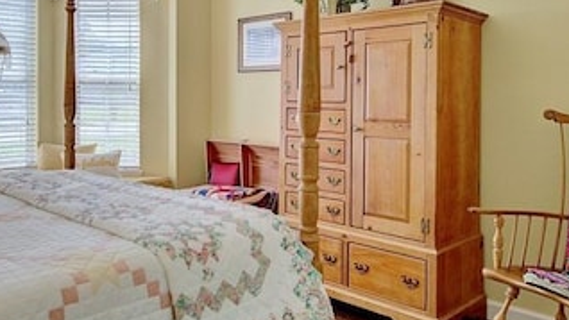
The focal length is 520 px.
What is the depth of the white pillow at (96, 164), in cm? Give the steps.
Opposite edges: (77, 160), (120, 163)
Physical span ≈ 31.0 cm
Span in pixels = √((120 − 77)² + (163 − 160)²) = 43 px
Distance = focal length × physical span ÷ span in pixels = 520 × 31.0 ÷ 43 = 374.9 cm
